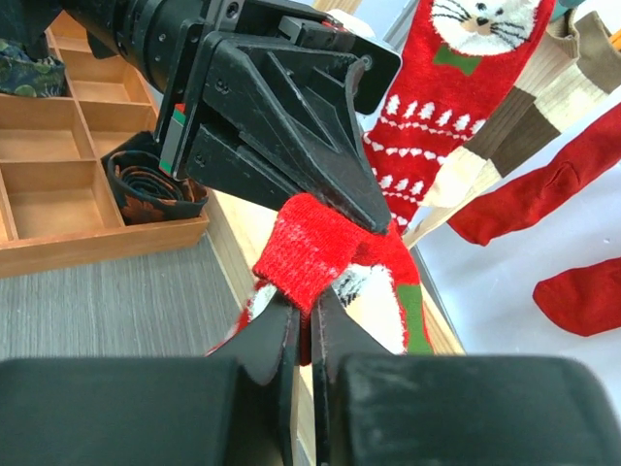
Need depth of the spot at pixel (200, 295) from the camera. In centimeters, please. approximately 44.5 cm
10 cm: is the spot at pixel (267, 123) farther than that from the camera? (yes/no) yes
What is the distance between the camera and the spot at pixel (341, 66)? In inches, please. approximately 7.9 in
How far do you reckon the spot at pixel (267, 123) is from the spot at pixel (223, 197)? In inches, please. approximately 13.3 in
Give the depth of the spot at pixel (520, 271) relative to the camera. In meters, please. approximately 0.572 m
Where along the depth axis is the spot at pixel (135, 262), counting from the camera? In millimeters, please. approximately 429 mm
